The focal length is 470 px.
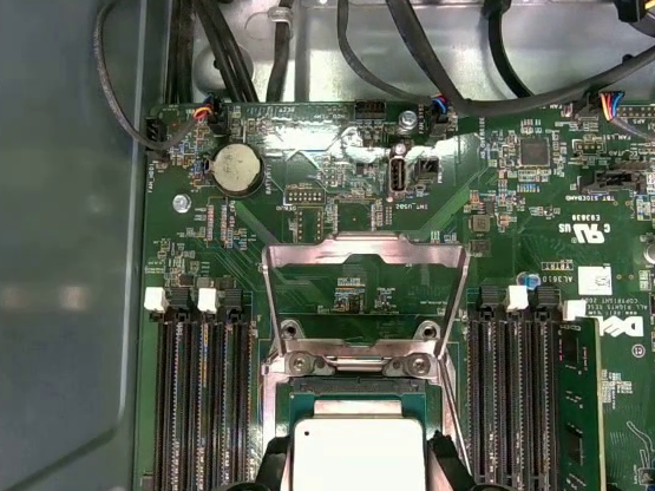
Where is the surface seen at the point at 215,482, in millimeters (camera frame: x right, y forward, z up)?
(-44, 181, -93)

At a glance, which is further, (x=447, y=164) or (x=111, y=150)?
(x=447, y=164)

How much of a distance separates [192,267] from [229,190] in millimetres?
35

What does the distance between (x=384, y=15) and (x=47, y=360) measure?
194 millimetres

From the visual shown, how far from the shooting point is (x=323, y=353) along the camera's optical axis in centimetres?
18.0

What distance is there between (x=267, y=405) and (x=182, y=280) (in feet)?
0.201

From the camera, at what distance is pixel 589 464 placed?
15.4 cm

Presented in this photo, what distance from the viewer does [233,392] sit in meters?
0.184

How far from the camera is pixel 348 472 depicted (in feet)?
0.479

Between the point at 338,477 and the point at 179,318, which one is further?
the point at 179,318

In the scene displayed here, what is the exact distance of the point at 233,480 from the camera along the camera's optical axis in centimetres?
18.0

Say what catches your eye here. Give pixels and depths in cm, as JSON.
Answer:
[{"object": "motherboard", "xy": [335, 207], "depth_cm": 19.3}]

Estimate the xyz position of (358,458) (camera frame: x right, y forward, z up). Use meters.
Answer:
(0.010, 0.146, -0.068)

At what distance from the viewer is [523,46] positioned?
0.212m

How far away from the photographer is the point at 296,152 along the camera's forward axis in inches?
7.74

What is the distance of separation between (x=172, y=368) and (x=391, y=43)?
6.72 inches

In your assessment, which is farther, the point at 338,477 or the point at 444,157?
the point at 444,157

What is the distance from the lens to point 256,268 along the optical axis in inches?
7.54
